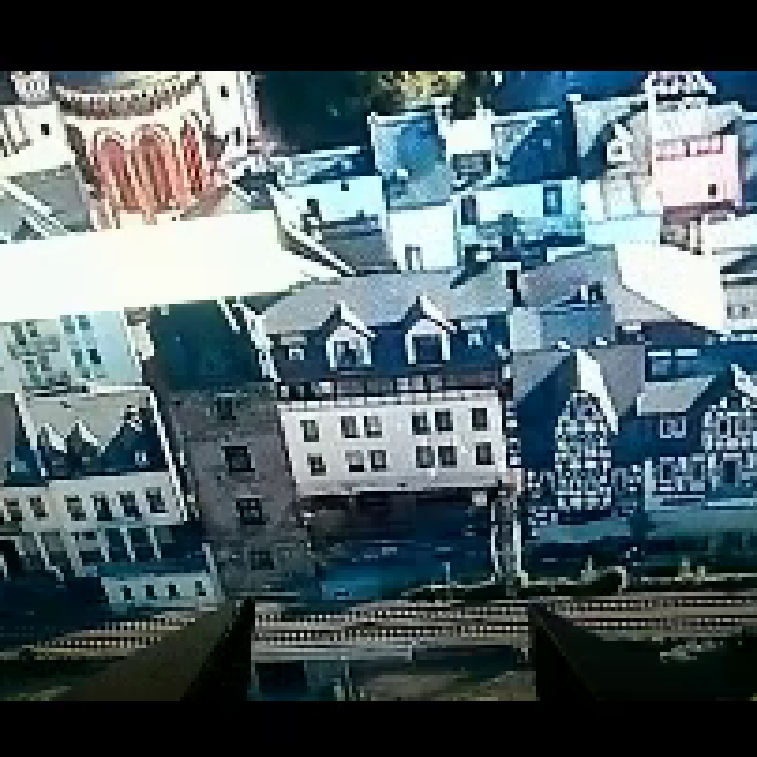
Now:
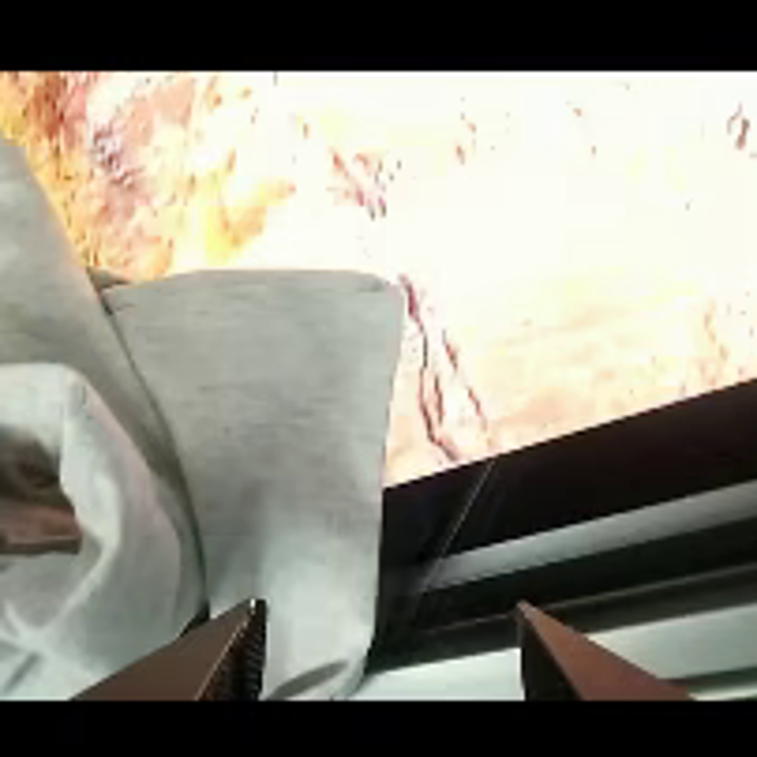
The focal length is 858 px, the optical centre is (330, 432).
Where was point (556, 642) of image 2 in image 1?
on the gripper
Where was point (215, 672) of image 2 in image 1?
on the gripper
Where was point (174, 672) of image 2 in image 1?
on the gripper
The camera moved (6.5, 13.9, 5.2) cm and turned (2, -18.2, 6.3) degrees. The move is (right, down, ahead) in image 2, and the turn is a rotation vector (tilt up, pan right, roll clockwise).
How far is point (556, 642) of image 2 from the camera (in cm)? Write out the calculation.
Same point in image 1: it moves with the camera, so can't triangulate
Depth ≈ 16.5 cm
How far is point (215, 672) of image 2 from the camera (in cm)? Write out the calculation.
Same point in image 1: it moves with the camera, so can't triangulate
Depth ≈ 15.5 cm
